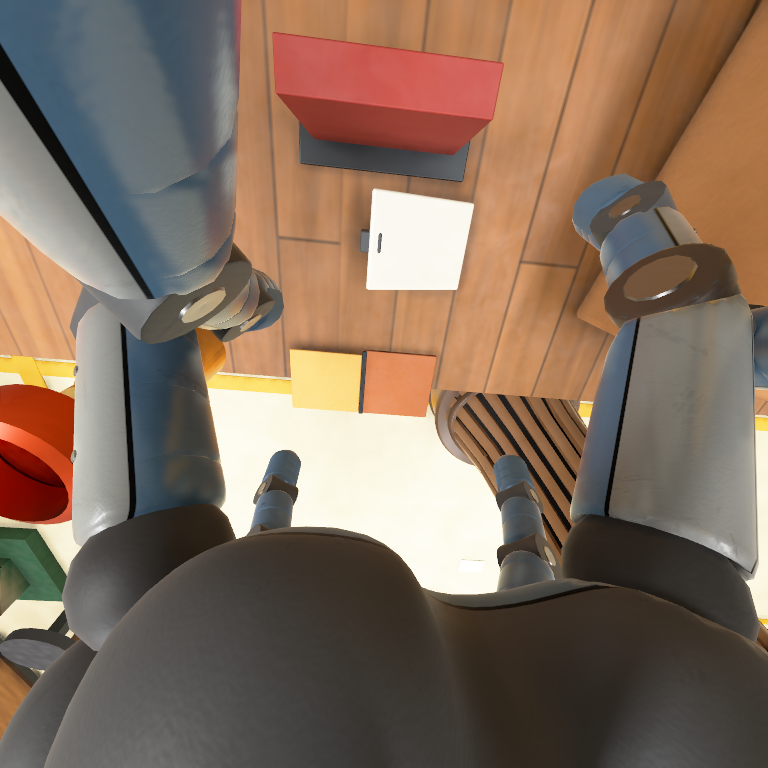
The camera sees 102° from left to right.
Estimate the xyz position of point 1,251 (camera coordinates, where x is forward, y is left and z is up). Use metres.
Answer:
(0.506, 0.624, 0.216)

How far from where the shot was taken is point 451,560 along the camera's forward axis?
2.195 meters

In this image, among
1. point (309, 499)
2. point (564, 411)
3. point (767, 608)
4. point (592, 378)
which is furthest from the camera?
point (767, 608)

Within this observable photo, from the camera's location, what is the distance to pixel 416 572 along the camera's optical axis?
2258mm

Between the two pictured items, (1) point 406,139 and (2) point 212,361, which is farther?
(1) point 406,139

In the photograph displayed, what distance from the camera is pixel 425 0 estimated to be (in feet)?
1.242

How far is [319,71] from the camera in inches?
10.68

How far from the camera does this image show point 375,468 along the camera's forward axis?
178.8 cm

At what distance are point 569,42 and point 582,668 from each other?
0.629 meters

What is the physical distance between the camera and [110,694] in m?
0.025

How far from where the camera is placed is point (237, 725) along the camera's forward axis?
2.2 cm

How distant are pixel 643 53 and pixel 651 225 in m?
0.567

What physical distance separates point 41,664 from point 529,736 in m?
3.069

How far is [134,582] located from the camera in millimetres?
43

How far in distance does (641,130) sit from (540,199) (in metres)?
0.149

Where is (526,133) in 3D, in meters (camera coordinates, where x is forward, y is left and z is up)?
(0.439, -0.202, 0.355)

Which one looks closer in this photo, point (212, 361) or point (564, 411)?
point (212, 361)

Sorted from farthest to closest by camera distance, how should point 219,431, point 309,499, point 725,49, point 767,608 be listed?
point 767,608
point 309,499
point 219,431
point 725,49

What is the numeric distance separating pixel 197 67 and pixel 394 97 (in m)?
0.355

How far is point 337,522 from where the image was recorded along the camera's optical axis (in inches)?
78.78

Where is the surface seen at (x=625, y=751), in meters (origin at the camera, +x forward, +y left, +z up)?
(0.030, -0.024, -0.036)

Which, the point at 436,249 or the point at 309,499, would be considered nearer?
the point at 436,249

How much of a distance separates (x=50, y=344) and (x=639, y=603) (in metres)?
0.858
